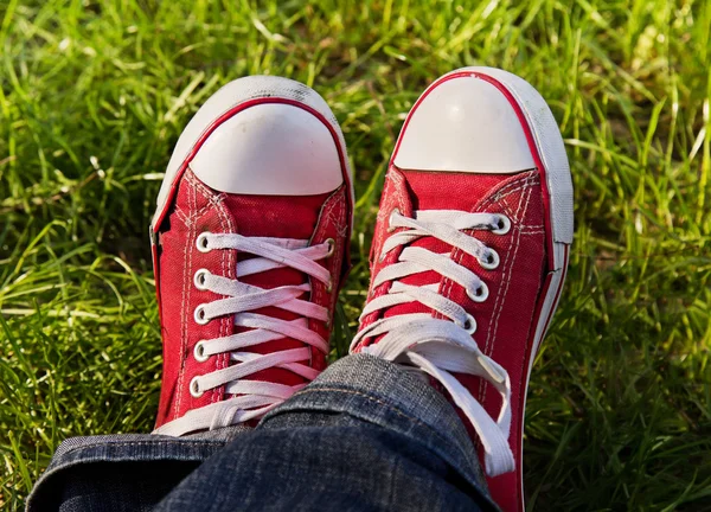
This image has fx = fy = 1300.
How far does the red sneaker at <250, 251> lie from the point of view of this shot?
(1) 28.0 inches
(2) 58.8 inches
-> (1) 28.0 inches
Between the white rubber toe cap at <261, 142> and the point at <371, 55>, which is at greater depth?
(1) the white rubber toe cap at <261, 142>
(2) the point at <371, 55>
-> (2) the point at <371, 55>
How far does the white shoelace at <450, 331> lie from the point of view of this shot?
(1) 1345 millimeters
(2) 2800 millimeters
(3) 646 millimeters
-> (3) 646 millimeters
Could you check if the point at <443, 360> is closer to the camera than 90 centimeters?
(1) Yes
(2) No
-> (1) Yes
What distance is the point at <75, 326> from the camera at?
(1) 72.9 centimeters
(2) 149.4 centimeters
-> (1) 72.9 centimeters
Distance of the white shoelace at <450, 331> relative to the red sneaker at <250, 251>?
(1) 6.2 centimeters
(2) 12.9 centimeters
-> (2) 12.9 centimeters
